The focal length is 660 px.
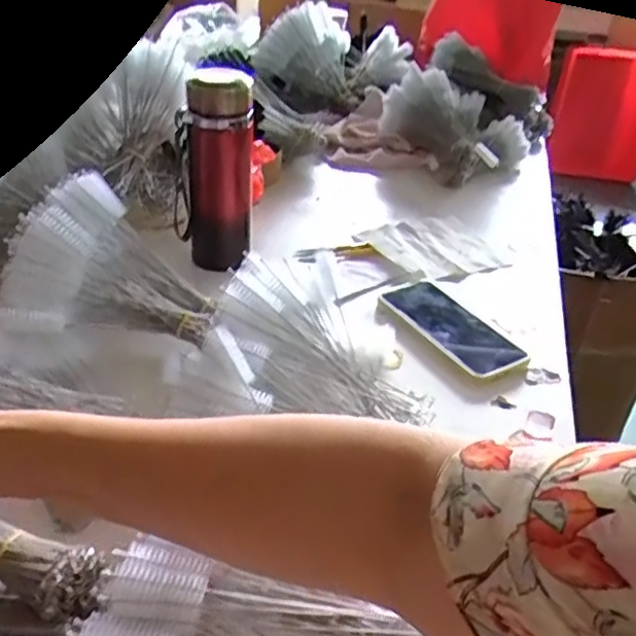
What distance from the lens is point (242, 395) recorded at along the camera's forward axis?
1.679 feet

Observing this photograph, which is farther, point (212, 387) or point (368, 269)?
point (368, 269)

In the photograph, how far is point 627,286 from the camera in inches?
50.66

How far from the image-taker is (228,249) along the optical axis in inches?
29.45

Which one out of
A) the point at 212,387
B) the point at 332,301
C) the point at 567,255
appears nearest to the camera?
the point at 212,387

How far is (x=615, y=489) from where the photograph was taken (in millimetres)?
216

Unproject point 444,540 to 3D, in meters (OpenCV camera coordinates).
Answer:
(0.050, 0.089, 0.262)

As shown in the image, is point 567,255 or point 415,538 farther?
point 567,255

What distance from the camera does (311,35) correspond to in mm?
1123

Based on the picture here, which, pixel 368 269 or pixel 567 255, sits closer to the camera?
pixel 368 269

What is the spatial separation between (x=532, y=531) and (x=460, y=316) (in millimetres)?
488

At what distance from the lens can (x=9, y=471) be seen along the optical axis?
0.304 meters

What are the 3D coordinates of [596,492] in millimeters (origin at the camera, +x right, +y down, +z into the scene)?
(93, 58, 221)

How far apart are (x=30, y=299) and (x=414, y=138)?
27.56 inches

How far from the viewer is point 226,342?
518 mm

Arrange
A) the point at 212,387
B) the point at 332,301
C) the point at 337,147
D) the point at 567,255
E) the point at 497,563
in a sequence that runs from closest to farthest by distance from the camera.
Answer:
the point at 497,563 → the point at 212,387 → the point at 332,301 → the point at 337,147 → the point at 567,255

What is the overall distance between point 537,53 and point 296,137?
62.4cm

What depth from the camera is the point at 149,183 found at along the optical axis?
73.4cm

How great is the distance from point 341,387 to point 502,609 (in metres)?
0.325

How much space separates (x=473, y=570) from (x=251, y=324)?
35.1 centimetres

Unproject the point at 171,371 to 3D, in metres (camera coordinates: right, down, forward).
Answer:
(-0.128, 0.046, 0.575)

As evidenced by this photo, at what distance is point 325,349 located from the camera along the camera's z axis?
57.2 centimetres

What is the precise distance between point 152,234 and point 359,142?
0.452 metres
